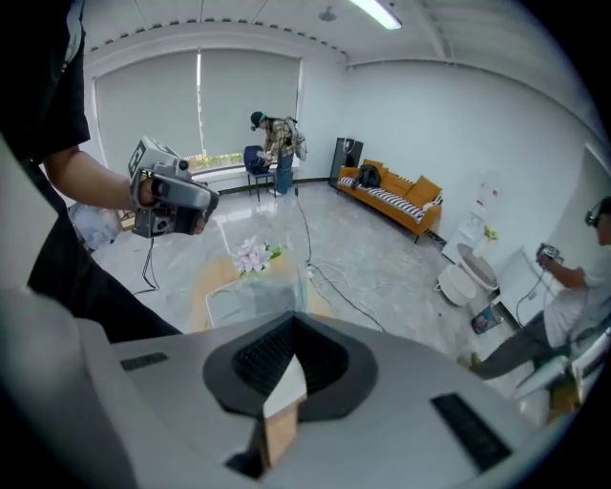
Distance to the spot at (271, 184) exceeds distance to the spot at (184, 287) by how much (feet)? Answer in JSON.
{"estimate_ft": 5.7}
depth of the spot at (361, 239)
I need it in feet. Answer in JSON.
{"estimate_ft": 5.6}
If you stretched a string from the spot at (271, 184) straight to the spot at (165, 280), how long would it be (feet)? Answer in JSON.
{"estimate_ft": 7.9}
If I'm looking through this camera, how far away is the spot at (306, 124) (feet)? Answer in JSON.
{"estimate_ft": 7.9}
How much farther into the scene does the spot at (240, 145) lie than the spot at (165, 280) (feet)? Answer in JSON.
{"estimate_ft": 3.7}
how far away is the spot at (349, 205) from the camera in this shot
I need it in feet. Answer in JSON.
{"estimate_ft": 8.0}
